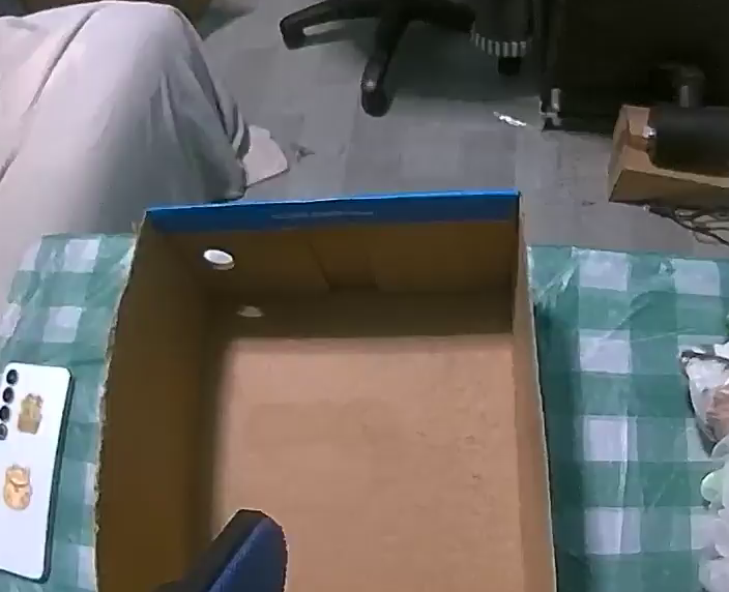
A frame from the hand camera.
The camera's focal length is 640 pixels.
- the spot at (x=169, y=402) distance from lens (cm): 38.9
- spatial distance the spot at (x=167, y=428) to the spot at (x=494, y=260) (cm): 23.3
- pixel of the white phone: (x=24, y=469)
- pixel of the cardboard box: (x=392, y=485)
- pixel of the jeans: Not in the image
